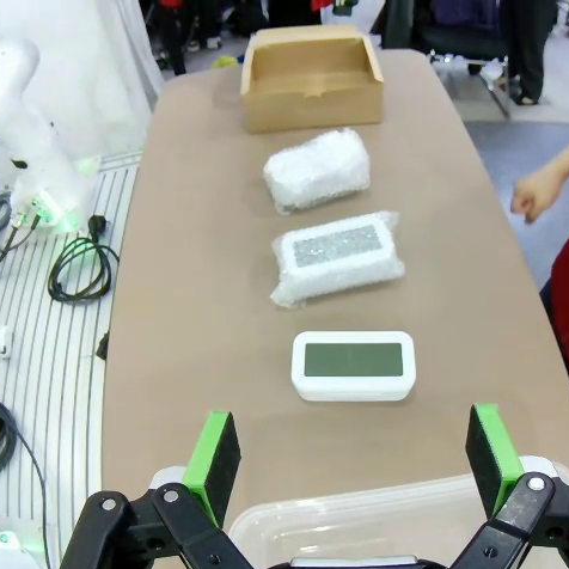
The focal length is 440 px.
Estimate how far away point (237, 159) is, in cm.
70.6
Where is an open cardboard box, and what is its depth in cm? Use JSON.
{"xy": [311, 78], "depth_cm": 82.3}
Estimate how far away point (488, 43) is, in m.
1.876
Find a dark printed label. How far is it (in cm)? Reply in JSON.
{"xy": [335, 256], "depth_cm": 53.5}
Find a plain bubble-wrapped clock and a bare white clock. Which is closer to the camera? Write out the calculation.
Plain bubble-wrapped clock: at (318, 167), depth ~ 60.6 cm
Bare white clock: at (354, 365), depth ~ 47.3 cm
Depths: 47.3 < 60.6
Closer to the camera: bare white clock
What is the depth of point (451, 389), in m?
0.505
